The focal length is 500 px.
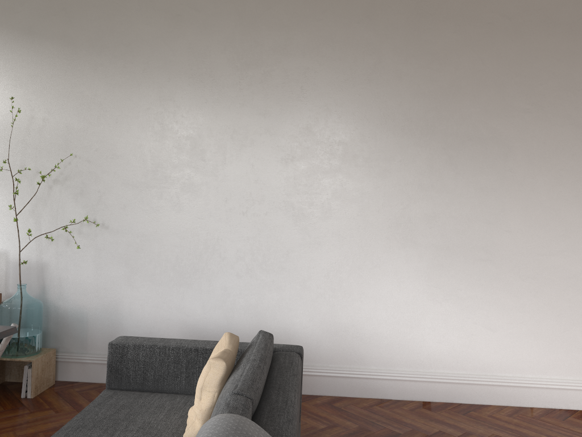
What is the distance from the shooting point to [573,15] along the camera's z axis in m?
4.07

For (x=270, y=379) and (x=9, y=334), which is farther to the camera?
(x=9, y=334)

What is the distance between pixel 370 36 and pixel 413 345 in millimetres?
2572

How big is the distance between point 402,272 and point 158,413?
7.47 ft

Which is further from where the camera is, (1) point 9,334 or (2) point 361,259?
(2) point 361,259

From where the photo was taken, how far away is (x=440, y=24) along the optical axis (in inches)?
162

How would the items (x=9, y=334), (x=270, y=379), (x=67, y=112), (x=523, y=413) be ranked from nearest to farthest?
1. (x=270, y=379)
2. (x=9, y=334)
3. (x=523, y=413)
4. (x=67, y=112)

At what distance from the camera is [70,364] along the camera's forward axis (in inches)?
170

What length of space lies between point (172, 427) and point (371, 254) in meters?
2.21

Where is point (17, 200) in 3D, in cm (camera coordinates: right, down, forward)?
(-233, -25, 430)

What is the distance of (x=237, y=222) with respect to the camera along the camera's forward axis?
167 inches

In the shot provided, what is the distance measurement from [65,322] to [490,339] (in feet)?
11.8

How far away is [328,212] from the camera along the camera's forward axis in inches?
165

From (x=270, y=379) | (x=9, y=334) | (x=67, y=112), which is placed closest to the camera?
(x=270, y=379)

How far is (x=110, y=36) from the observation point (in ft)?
13.9

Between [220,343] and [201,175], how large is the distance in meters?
1.87

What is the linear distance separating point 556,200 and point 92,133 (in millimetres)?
3890

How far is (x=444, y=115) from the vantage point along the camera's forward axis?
413cm

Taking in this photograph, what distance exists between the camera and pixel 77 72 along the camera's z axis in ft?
14.0

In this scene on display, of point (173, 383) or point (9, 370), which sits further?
point (9, 370)

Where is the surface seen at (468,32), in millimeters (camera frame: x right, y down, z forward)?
(1448, -1602, 4108)

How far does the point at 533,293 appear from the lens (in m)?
4.14

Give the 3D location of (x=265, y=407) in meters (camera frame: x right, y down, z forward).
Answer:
(-0.11, 0.78, 2.21)
